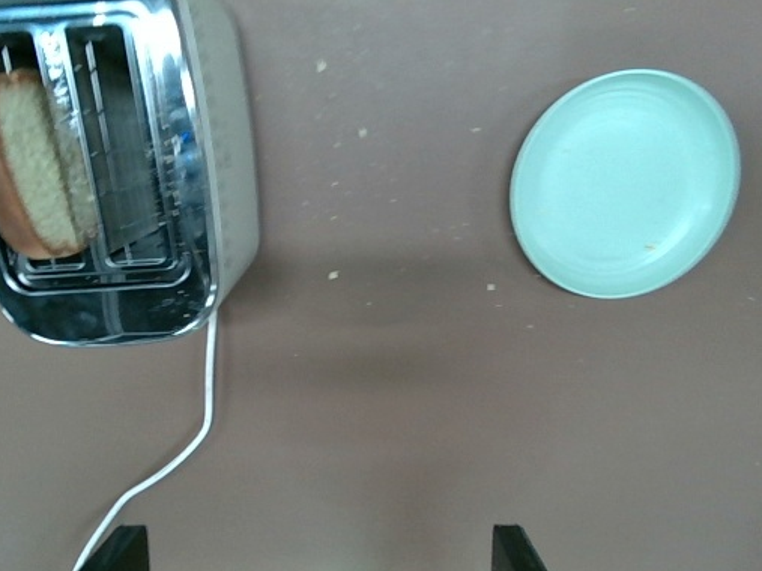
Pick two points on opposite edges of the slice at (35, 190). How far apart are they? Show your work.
Physical size ≈ 10.2 cm
Edge pixels: (2, 74), (55, 258)
Apparent size = √((55 - 2)² + (258 - 74)²) = 191 px
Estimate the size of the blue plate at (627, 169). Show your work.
Physical size ≈ 20.1 cm
Edge pixels: (511, 183), (738, 183)
Apparent size = 738 - 511 = 227 px
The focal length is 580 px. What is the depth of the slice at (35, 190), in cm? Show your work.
Depth = focal length × physical size / apparent size = 580 × 10.2 / 191 = 31.0 cm
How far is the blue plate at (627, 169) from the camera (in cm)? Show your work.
Depth = focal length × physical size / apparent size = 580 × 20.1 / 227 = 51.4 cm
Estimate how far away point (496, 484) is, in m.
0.632
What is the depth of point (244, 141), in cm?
46.4
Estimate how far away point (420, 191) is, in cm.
53.2
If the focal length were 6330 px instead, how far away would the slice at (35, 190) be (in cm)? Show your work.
Depth = focal length × physical size / apparent size = 6330 × 10.2 / 191 = 338.0 cm
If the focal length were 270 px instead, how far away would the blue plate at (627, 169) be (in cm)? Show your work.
Depth = focal length × physical size / apparent size = 270 × 20.1 / 227 = 23.9 cm
